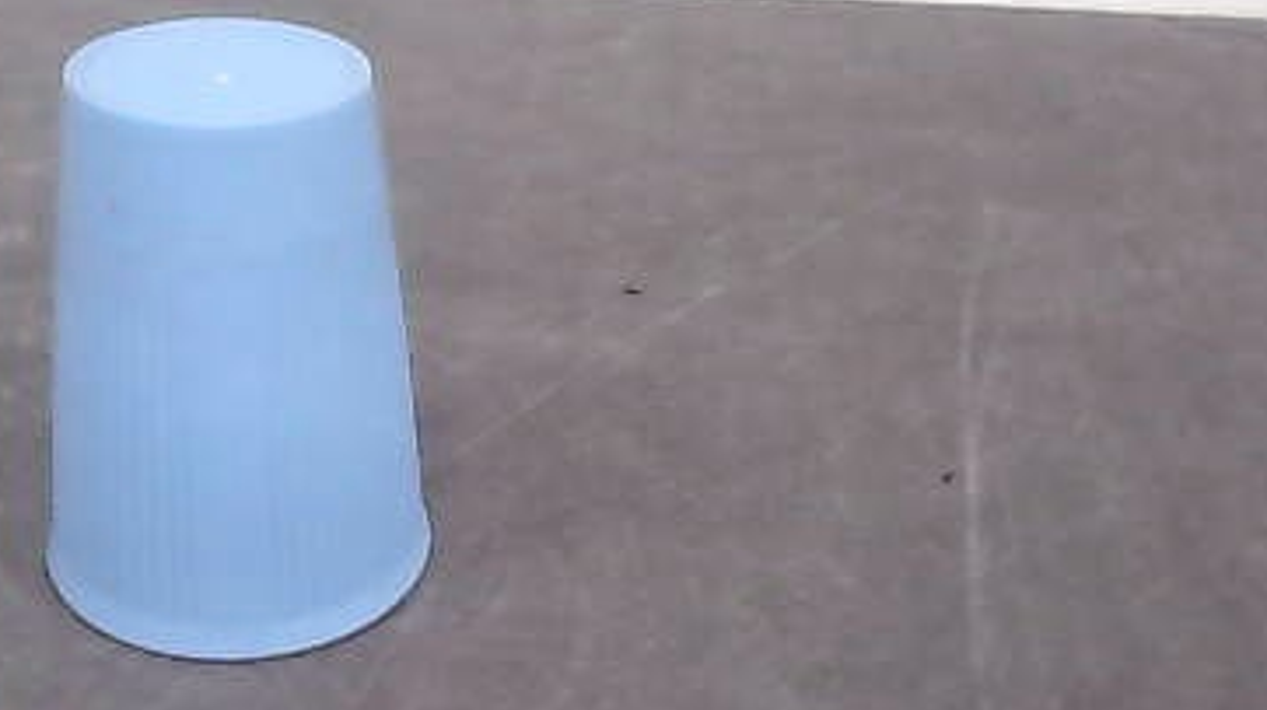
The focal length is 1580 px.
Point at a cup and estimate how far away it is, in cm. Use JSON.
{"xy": [236, 435], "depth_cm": 29.6}
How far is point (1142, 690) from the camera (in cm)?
31.8
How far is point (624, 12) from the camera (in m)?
0.677
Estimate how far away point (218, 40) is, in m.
0.299
